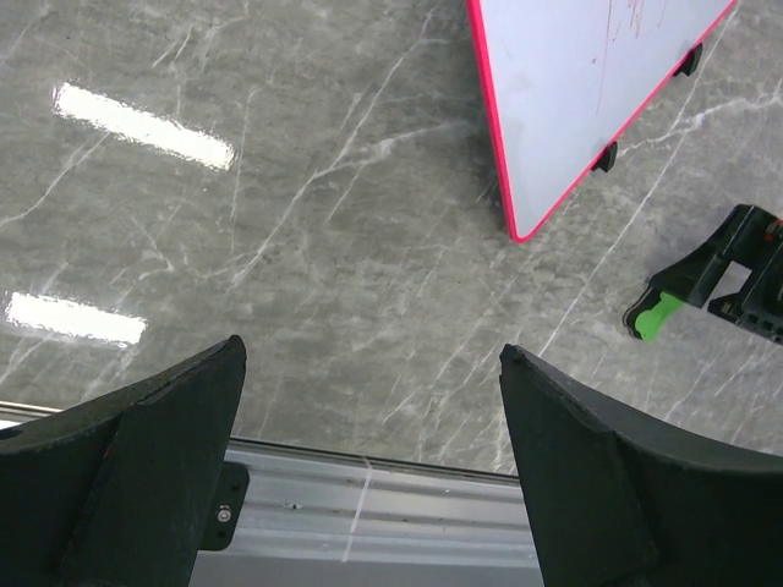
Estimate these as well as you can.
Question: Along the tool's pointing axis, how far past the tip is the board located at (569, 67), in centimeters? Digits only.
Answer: 25.7

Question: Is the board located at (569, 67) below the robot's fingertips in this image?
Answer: no

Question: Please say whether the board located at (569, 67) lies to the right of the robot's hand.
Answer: yes

